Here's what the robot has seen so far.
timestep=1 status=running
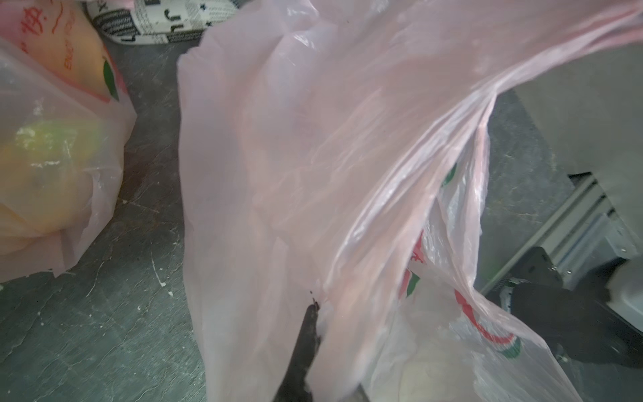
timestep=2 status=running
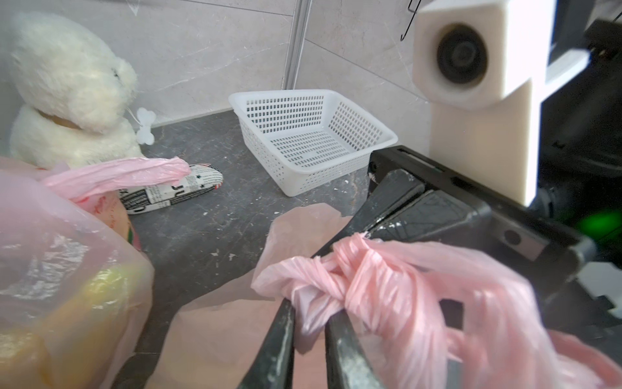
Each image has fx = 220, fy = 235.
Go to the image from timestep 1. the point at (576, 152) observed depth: 45 cm
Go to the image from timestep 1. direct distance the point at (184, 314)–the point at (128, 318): 5 cm
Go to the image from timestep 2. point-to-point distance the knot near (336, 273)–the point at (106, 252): 22 cm
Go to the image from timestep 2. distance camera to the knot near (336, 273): 8 cm
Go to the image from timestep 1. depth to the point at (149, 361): 23 cm
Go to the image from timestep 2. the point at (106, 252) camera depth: 19 cm
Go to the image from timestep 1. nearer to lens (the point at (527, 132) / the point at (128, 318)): the point at (128, 318)
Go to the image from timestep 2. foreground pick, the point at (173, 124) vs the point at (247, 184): the point at (247, 184)
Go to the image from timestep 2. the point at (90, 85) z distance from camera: 24 cm
